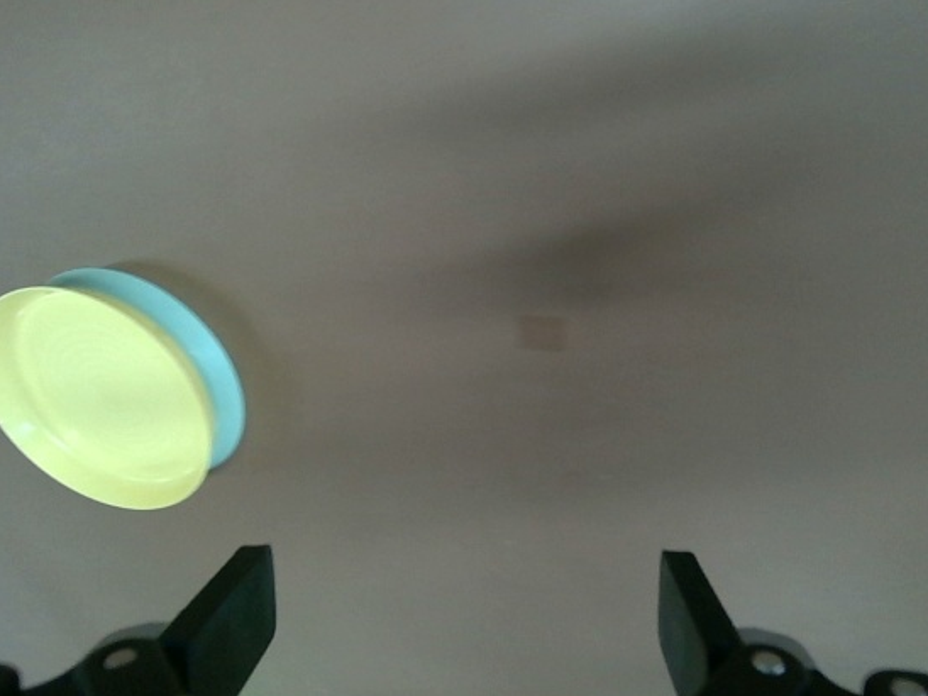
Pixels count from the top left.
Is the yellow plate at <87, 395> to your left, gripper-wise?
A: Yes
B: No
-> A
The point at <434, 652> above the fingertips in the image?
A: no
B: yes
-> A
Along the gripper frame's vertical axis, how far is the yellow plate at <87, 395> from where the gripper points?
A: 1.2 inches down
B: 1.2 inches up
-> A
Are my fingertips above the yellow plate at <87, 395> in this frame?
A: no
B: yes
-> A
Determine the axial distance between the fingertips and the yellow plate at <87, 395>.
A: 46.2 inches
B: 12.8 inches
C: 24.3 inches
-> B
